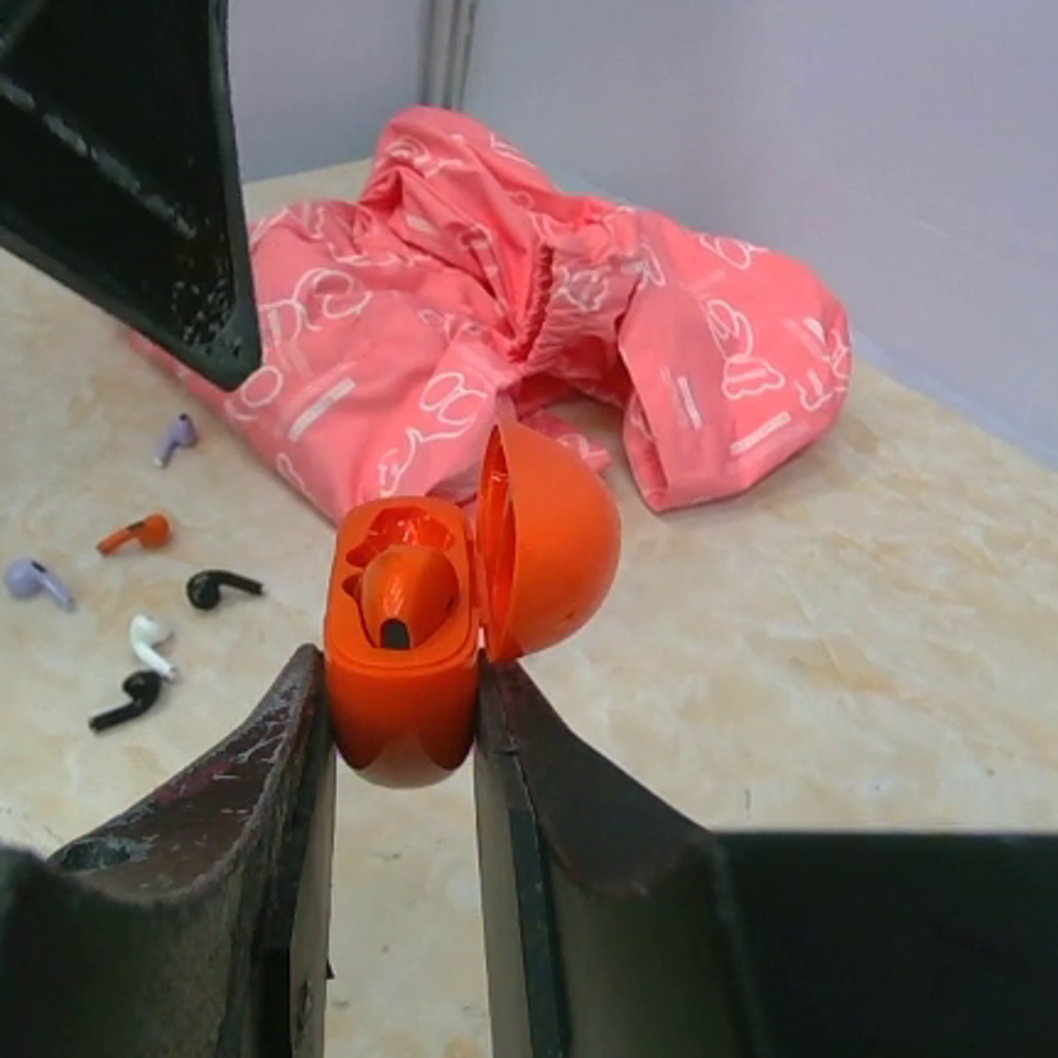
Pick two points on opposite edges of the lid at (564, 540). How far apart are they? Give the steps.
Actual size: about 1.9 cm
Opposite edges: (477, 540), (619, 540)
Apparent size = 619 - 477 = 142 px
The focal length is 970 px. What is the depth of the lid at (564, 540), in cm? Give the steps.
Depth = focal length * actual size / apparent size = 970 * 1.9 / 142 = 13.0 cm
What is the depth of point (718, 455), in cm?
49.2
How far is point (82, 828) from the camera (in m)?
0.339
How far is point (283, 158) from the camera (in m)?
0.827
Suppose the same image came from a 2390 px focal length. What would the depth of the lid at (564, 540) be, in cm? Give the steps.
Depth = focal length * actual size / apparent size = 2390 * 1.9 / 142 = 32.0 cm
